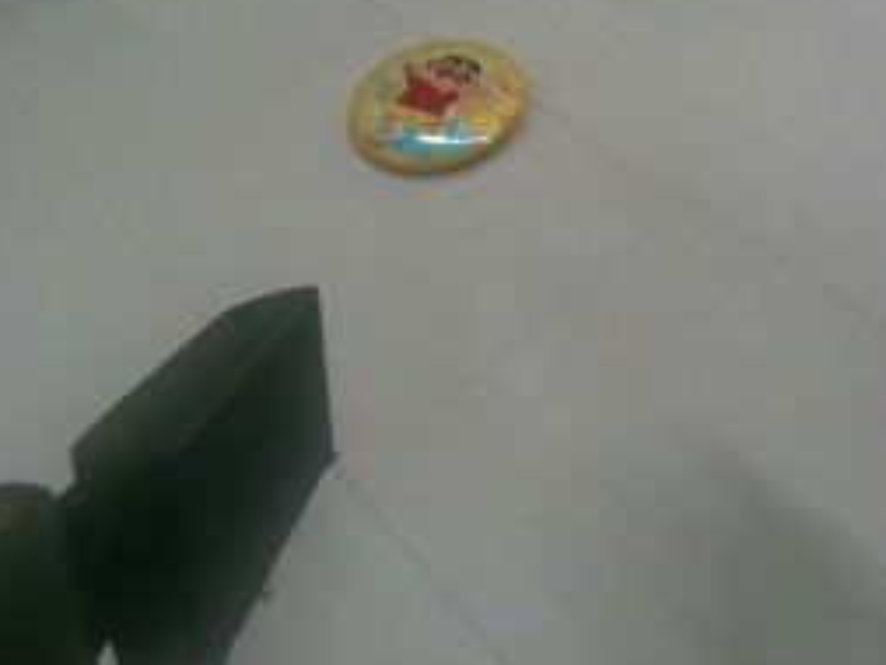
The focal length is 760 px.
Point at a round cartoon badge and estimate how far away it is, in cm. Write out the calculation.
Position in the image: (439, 99)
Opposite edges: (351, 105), (523, 105)
Size in the image = 523 - 351 = 172 px
Real size ~ 4.3 cm
Distance from the camera = focal length * real size / size in the image = 760 * 4.3 / 172 = 19.0 cm
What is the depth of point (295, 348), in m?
0.085
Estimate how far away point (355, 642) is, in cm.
12.1
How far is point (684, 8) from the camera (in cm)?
21.1
